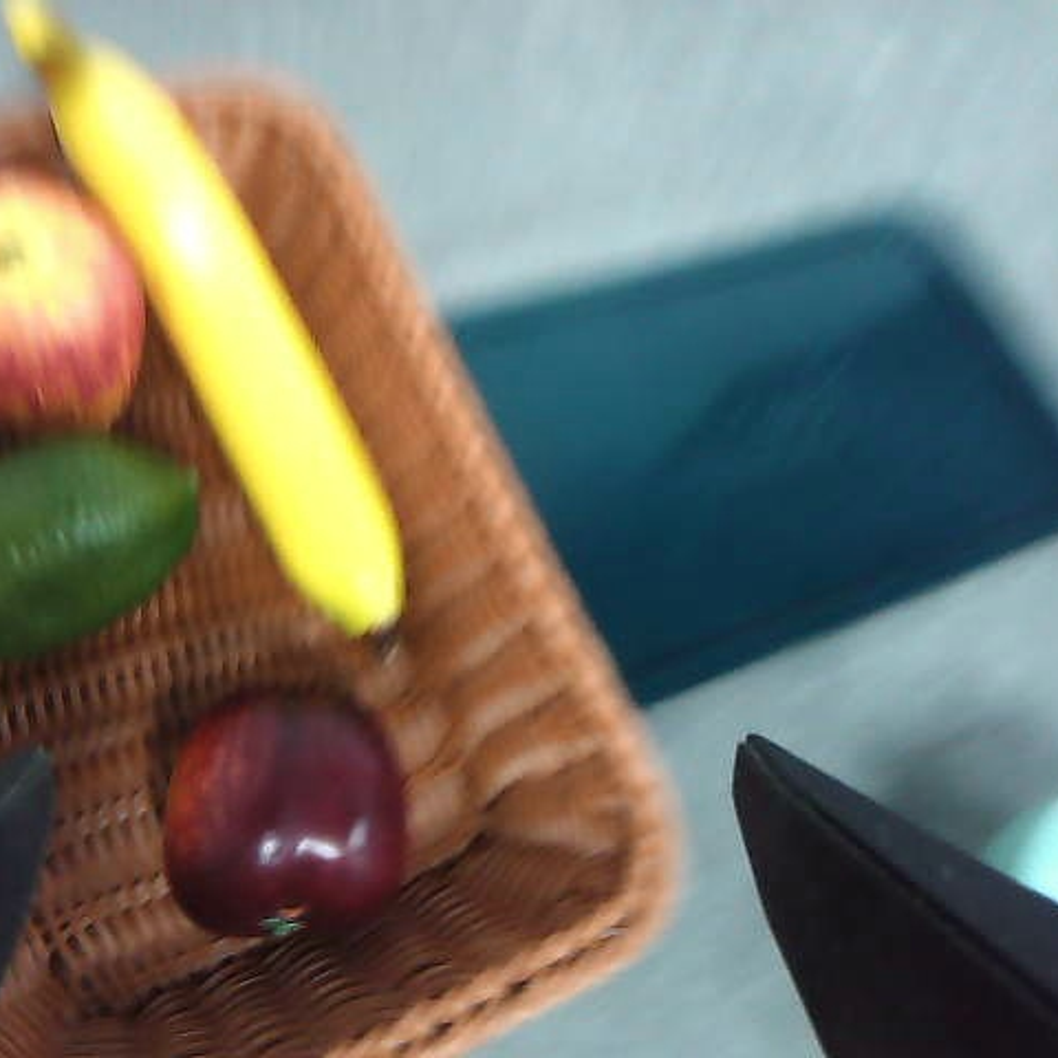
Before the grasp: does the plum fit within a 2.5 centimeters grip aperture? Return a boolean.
false

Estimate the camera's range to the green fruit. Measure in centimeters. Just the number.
26.1

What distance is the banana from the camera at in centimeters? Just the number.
30.4

